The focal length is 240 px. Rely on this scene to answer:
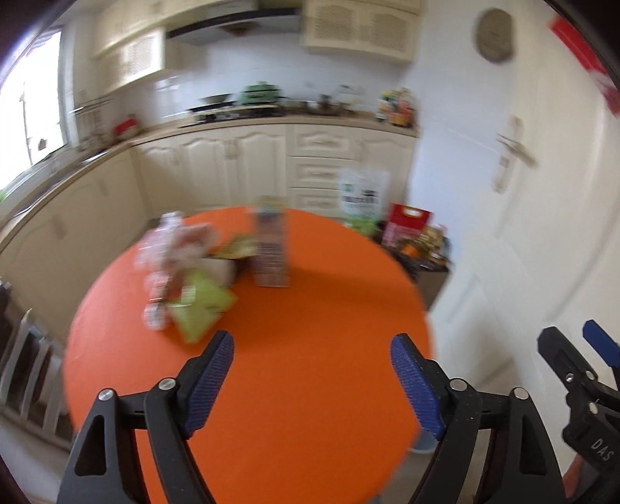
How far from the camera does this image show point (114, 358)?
26.8 cm

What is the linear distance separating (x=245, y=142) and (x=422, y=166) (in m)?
1.208

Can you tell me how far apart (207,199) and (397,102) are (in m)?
1.608

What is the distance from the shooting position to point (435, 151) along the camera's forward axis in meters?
1.229

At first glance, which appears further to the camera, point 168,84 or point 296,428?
point 168,84

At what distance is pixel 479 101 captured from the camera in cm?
71.1

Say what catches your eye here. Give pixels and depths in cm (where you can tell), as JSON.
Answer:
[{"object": "upright printed carton", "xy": [271, 248]}, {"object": "chair", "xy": [30, 368]}, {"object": "green packet", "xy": [202, 306]}, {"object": "orange round table", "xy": [310, 294], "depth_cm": 38.6}]

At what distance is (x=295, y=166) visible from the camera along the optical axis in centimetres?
163.2

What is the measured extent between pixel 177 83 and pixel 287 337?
8.380 feet

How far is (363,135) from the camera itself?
1.461 metres

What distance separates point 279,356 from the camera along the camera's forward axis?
0.305 m

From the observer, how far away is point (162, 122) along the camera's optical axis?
1.815m

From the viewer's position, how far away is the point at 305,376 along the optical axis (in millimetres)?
287

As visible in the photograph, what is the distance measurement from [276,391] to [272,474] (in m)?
0.102

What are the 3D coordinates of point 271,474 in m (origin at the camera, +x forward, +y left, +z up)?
(0.194, 0.043, -0.208)

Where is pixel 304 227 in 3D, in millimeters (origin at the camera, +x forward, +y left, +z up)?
(527, 17, 96)

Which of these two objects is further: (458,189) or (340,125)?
(340,125)

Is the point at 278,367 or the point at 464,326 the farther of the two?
the point at 464,326
